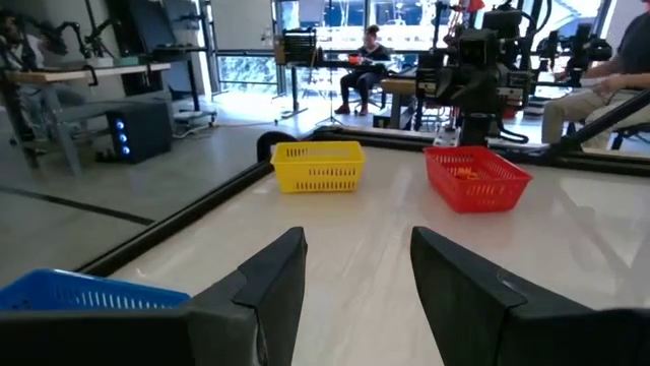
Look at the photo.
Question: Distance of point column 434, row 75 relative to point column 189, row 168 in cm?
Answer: 265

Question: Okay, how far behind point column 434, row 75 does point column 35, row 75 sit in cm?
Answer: 151

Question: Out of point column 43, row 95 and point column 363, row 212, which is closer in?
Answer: point column 363, row 212

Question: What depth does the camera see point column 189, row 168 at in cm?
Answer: 284

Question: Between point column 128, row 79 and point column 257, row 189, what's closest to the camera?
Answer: point column 257, row 189

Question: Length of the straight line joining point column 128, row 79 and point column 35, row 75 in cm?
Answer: 88

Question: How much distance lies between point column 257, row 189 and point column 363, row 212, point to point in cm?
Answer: 20

